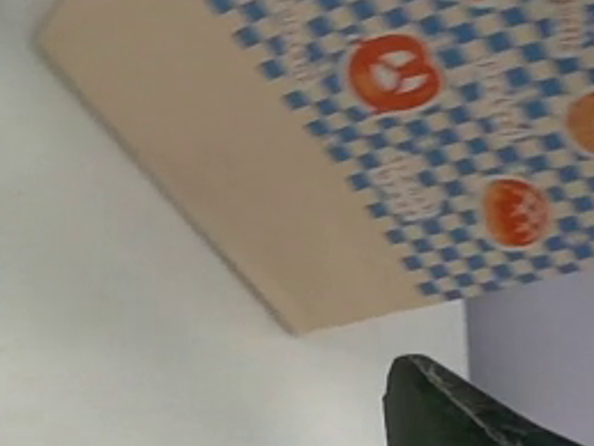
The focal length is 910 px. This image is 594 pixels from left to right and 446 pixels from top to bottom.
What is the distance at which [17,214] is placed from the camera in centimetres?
45.0

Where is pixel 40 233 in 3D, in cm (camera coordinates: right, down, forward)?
(-13.4, 0.5, 46.1)

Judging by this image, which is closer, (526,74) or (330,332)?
(526,74)

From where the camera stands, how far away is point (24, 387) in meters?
0.432

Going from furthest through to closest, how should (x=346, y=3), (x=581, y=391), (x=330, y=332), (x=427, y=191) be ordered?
1. (x=581, y=391)
2. (x=330, y=332)
3. (x=427, y=191)
4. (x=346, y=3)

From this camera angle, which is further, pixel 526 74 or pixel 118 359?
pixel 118 359

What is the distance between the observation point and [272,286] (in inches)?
23.76

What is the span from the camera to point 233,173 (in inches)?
20.92

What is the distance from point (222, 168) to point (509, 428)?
430 mm

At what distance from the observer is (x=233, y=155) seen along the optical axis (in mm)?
520

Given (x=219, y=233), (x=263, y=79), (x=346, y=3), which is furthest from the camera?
(x=219, y=233)

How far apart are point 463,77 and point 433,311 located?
0.400 m

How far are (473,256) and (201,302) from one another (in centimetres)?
16.5

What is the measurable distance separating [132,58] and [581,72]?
22.1 centimetres

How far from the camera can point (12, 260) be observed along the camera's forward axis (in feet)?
1.447

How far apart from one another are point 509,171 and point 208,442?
0.761ft

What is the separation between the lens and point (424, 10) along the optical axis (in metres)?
0.430

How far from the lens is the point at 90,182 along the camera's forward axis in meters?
0.500

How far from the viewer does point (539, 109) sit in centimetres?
46.2

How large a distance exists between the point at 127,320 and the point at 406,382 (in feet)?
1.254

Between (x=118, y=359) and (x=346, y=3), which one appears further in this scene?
(x=118, y=359)

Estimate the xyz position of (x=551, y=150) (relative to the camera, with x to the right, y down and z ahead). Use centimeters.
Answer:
(12.7, -3.6, 48.0)

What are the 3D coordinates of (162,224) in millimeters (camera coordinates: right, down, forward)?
(-82, 1, 543)
